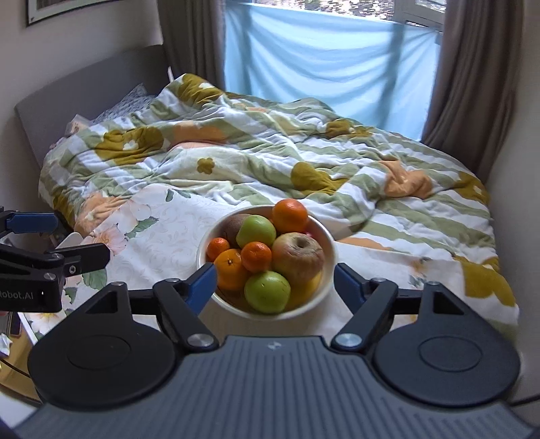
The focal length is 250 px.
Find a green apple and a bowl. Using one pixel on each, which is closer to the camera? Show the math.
Green apple: at (267, 291), depth ≈ 27.7 cm
Bowl: at (317, 230), depth ≈ 38.3 cm
Depths: 27.7 < 38.3
Closer: green apple
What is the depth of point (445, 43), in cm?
79.1
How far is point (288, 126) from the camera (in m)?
1.047
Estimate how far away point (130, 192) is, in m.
0.778
